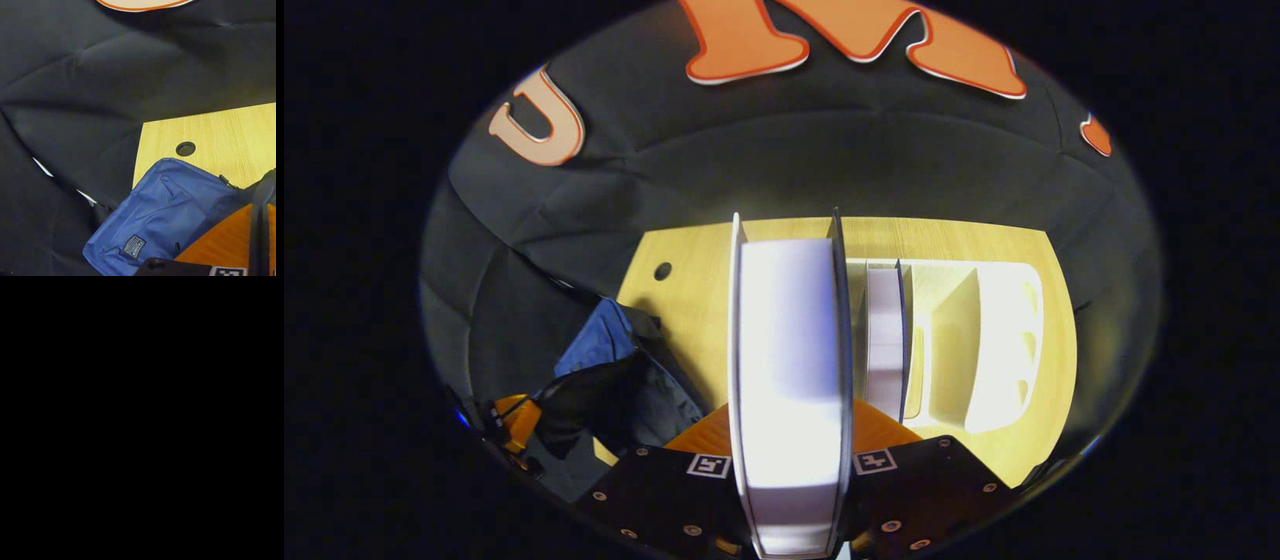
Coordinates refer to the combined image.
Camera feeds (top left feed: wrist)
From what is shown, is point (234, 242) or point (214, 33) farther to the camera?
point (214, 33)

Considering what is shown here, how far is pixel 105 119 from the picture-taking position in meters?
0.701

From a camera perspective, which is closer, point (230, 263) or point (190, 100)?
point (230, 263)

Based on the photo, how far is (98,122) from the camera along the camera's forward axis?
70.1 cm

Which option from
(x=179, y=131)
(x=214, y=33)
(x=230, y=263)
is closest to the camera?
(x=230, y=263)

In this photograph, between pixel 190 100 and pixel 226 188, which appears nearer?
pixel 226 188

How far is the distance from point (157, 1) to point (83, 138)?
499mm

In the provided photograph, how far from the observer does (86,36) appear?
1.517 feet

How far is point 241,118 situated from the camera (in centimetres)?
60.6

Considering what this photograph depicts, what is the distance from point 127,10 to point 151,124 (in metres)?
0.432

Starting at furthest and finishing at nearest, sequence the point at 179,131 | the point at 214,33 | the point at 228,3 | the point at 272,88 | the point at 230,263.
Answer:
the point at 179,131 → the point at 272,88 → the point at 214,33 → the point at 228,3 → the point at 230,263

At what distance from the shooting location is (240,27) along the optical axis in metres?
0.389

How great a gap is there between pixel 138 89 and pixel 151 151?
20.3cm

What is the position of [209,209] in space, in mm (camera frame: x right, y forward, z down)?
(117, 367, 149)

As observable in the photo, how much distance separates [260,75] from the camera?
0.494m

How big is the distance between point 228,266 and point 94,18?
1.687 ft

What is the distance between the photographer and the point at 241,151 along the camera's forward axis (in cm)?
52.7

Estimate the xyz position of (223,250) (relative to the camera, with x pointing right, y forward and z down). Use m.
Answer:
(0.033, 0.087, 0.061)

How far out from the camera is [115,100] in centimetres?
64.5

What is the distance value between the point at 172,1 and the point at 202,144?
0.426m

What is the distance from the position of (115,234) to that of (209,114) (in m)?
0.496

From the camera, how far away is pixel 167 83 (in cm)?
58.1

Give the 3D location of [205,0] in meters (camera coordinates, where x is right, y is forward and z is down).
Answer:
(0.099, 0.350, -0.311)
